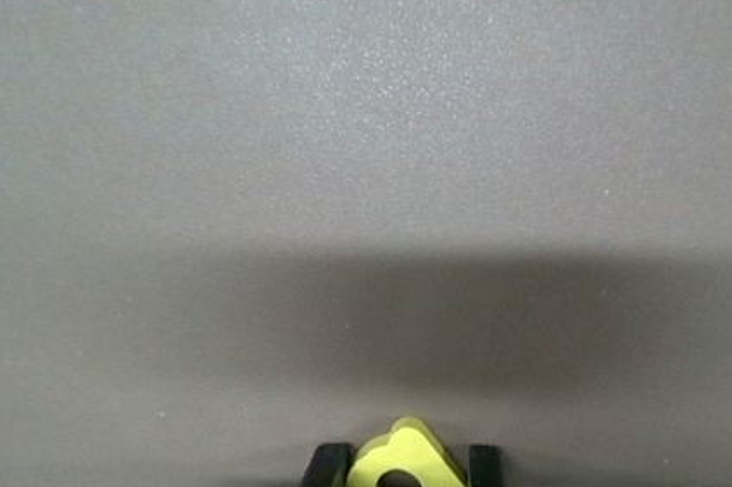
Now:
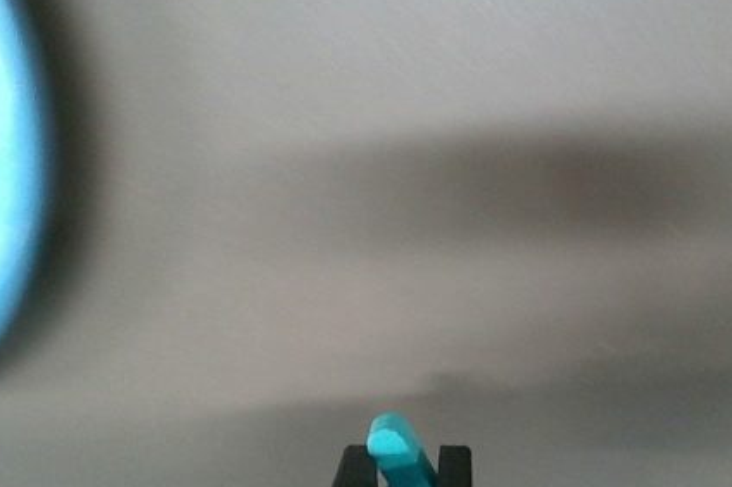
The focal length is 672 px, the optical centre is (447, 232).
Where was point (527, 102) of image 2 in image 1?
[17, 248]
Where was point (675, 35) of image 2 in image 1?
[180, 212]
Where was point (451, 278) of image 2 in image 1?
out of view
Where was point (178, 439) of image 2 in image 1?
out of view
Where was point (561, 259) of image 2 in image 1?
[34, 429]
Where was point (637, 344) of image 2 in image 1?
out of view
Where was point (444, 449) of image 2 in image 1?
on the gripper
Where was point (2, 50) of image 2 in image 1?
out of view
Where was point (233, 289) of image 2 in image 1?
out of view
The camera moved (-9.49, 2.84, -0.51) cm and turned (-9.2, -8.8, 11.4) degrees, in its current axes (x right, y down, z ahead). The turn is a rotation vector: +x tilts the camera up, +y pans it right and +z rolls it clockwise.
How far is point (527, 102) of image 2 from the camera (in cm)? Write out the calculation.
Match in image 1: (17, 248)
Lens distortion: small
With the camera's turn undone = (17, 248) rotated by (9.2, 8.8, -11.4) degrees = (150, 212)
Disparity in x = 150 - 527 = -377 px
Pixels from centre = 150 - 447 = -297 px
Depth = (focal length * move right - pixels from centre * move ahead) / disparity = (672 * (-9.49) - (-297) * (-0.51)) / (-377) = (-6377.28 - 151.47) / (-377) = -6528.75 / (-377) = 17.3 cm
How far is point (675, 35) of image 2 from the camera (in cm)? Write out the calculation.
Match in image 1: (180, 212)
Lens distortion: small
With the camera's turn undone = (180, 212) rotated by (9.2, 8.8, -11.4) degrees = (281, 148)
Disparity in x = 281 - 675 = -394 px
Pixels from centre = 281 - 447 = -166 px
Depth = (focal length * move right - pixels from centre * move ahead) / disparity = (672 * (-9.49) - (-166) * (-0.51)) / (-394) = (-6377.28 - 84.66) / (-394) = -6461.94 / (-394) = 16.4 cm
